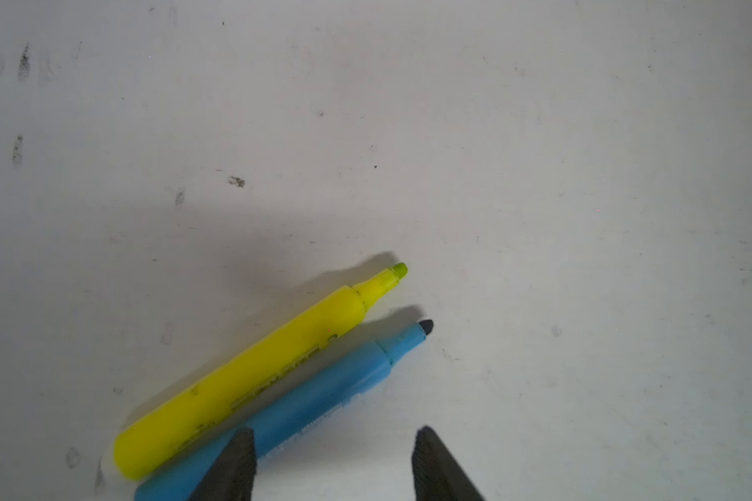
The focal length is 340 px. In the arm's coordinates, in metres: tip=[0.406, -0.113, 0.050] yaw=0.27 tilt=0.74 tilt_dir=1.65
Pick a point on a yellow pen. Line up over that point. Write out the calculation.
Yellow pen: pixel (249, 368)
Going straight down, the gripper lands at: (315, 423)
Error right in the image ≈ -0.024 m
Error up in the image ≈ 0.018 m
Image right, in the arm's axes = (cos(yaw), sin(yaw)) = (cos(0.27), sin(0.27)) = (0.964, 0.267)
Image up, in the arm's axes = (-sin(yaw), cos(yaw)) = (-0.267, 0.964)
Move = error right × image right + error up × image up = -0.024 × (0.964, 0.267) + 0.018 × (-0.267, 0.964) = (-0.028, 0.011) m
New position = tip + move = (0.406, -0.113) + (-0.028, 0.011) = (0.378, -0.102) m
Distance to move = √((-0.028)² + 0.011²) = 0.030 m
Lined up to begin with (within 0.02 m)? 0.030 ≥ 0.02, so no
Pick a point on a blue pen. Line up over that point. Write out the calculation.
Blue pen: pixel (322, 394)
Going straight down, the gripper lands at: (315, 423)
Error right in the image ≈ 0.002 m
Error up in the image ≈ 0.009 m
Image right, in the arm's axes = (cos(yaw), sin(yaw)) = (cos(0.27), sin(0.27)) = (0.964, 0.267)
Image up, in the arm's axes = (-sin(yaw), cos(yaw)) = (-0.267, 0.964)
Move = error right × image right + error up × image up = 0.002 × (0.964, 0.267) + 0.009 × (-0.267, 0.964) = (0.000, 0.009) m
New position = tip + move = (0.406, -0.113) + (0.000, 0.009) = (0.406, -0.104) m
Distance to move = √(0.000² + 0.009²) = 0.009 m
Lined up to begin with (within 0.02 m)? 0.009 < 0.02, so yes
